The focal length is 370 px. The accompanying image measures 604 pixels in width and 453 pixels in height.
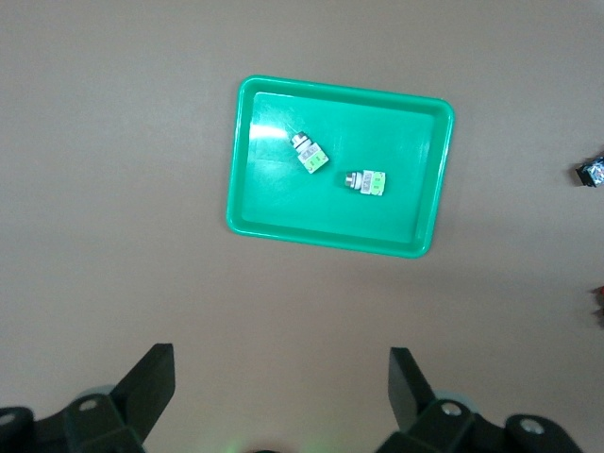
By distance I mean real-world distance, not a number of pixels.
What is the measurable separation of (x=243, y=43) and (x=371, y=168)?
28.4 cm

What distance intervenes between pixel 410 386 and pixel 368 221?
0.508 metres

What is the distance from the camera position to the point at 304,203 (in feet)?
2.025

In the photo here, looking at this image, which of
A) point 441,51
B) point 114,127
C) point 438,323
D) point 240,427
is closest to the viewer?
point 441,51

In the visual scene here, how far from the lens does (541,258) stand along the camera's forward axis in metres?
0.619

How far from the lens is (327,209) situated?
0.617 meters

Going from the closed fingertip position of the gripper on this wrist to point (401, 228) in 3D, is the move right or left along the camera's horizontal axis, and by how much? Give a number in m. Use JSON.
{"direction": "right", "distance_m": 0.173}

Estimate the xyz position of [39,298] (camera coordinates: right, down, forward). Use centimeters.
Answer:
(-48.6, 12.5, 66.3)

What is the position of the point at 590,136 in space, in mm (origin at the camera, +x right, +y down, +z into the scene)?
(458, -151, 582)

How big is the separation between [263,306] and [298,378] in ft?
0.506

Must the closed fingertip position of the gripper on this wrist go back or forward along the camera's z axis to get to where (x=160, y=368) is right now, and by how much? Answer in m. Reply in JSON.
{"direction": "back", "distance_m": 0.027}

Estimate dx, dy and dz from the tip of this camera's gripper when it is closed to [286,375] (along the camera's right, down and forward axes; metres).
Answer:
(-0.024, 0.205, 0.509)

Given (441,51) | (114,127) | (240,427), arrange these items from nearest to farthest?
(441,51) → (114,127) → (240,427)

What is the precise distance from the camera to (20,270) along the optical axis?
654mm

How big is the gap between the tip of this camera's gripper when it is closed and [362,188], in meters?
0.447

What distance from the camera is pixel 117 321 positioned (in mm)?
666

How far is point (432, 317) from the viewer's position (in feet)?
2.114

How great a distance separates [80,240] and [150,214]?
137 millimetres

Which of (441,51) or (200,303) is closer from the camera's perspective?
(441,51)

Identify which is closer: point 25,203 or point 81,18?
point 81,18

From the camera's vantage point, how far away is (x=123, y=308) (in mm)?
661

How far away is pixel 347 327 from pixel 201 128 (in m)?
0.424

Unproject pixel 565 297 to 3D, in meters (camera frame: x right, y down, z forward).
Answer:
(0.453, 0.117, 0.630)

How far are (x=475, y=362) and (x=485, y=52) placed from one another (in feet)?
1.725

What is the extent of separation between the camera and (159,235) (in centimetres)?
63.5

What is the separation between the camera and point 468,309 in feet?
2.097

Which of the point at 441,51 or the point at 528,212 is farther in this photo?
the point at 528,212
